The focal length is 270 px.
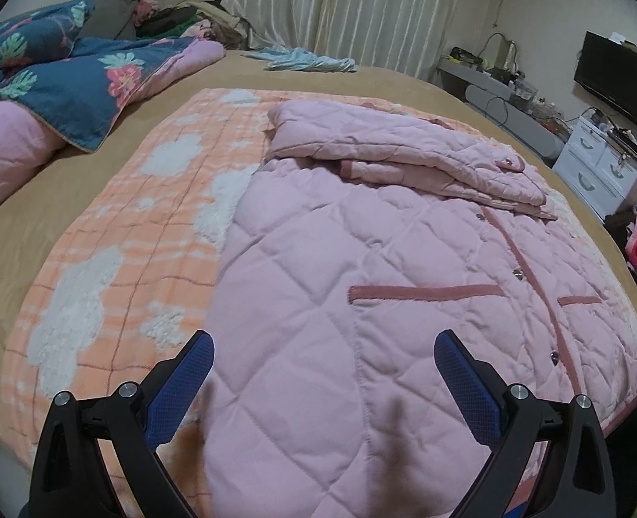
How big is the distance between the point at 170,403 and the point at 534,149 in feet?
6.706

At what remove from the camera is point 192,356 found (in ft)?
0.301

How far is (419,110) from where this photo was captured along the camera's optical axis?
0.733 metres

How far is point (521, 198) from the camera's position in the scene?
0.320 meters

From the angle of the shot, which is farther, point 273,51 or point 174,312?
point 273,51

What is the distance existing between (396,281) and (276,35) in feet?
9.102

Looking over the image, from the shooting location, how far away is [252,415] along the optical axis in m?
0.114

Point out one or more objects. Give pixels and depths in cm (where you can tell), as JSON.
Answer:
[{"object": "blanket", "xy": [115, 252], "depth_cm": 20.4}, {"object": "bed", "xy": [10, 244]}]

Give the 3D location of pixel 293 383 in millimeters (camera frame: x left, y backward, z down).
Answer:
(13, -127, 63)

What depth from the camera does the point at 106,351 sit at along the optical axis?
14.0 cm

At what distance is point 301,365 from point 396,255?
11.8 cm

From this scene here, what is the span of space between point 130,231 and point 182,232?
63mm

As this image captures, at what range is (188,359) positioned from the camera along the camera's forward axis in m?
0.089

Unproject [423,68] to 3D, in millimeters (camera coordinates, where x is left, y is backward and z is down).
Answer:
(-1110, -2213, -2035)

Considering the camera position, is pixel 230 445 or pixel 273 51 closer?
pixel 230 445

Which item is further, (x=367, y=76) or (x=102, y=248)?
(x=367, y=76)

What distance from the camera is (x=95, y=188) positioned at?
27.8 centimetres

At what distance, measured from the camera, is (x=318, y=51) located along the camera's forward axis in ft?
6.823
